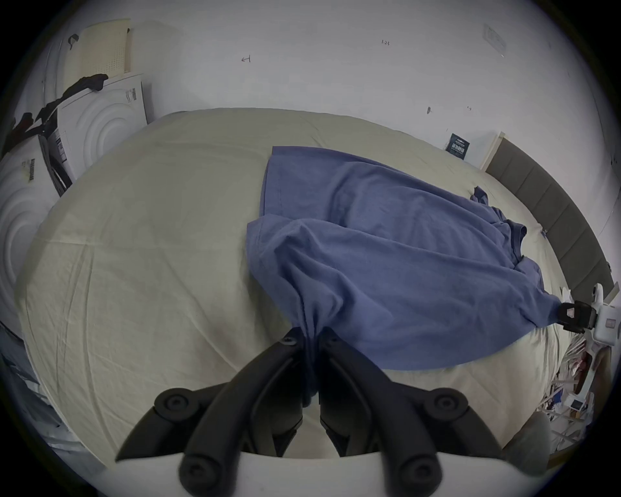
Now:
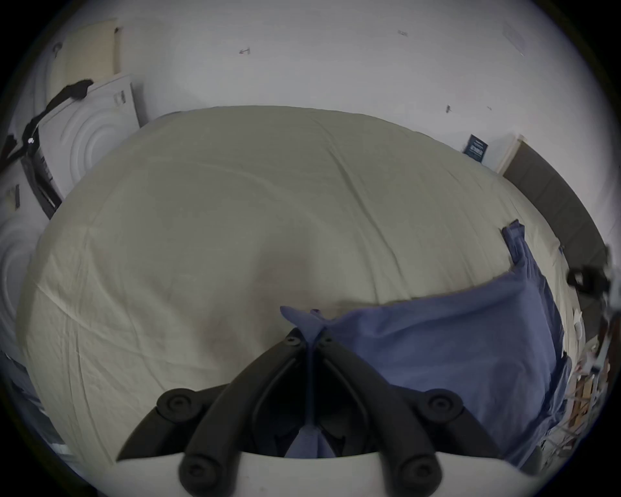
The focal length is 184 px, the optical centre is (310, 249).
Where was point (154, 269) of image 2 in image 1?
[180, 197]
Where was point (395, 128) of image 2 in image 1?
[375, 127]
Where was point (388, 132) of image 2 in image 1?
[368, 129]
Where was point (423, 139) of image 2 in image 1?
[402, 136]
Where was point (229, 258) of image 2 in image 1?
[234, 189]
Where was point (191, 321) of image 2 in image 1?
[204, 219]
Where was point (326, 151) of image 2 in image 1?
[308, 139]
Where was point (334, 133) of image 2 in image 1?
[318, 128]
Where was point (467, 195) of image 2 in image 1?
[431, 173]
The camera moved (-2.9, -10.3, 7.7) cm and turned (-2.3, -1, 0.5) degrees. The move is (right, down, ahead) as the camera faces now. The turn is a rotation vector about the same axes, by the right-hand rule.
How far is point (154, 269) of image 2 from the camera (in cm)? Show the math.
Same point in image 1: (180, 197)
Lens distortion: too large to triangulate
Depth ≈ 14.2 cm
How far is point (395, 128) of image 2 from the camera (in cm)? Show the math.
Same point in image 1: (375, 127)
Lens distortion: too large to triangulate
Depth ≈ 55.0 cm
